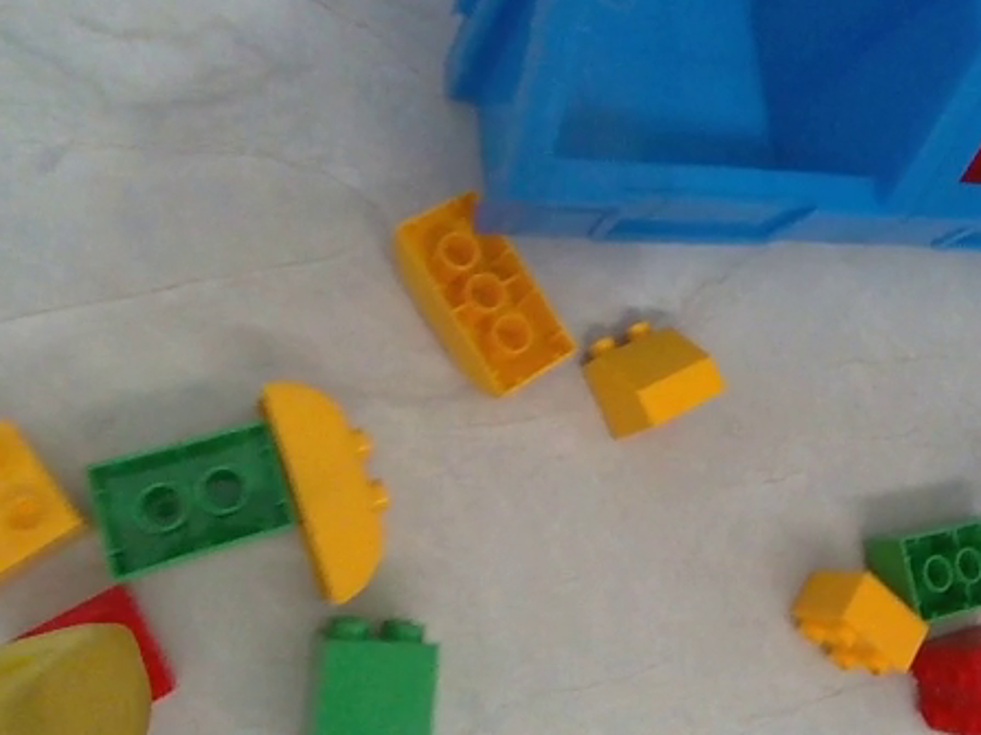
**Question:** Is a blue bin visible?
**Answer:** Yes

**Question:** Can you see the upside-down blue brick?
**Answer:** No

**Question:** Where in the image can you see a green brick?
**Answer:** (371,707)

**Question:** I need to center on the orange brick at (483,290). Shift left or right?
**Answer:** Left

